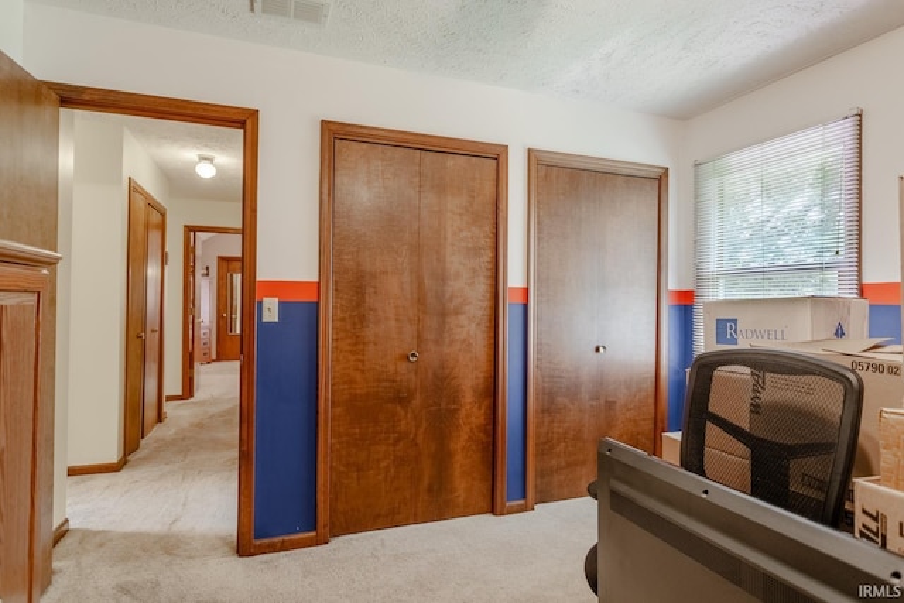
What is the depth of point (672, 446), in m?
2.13
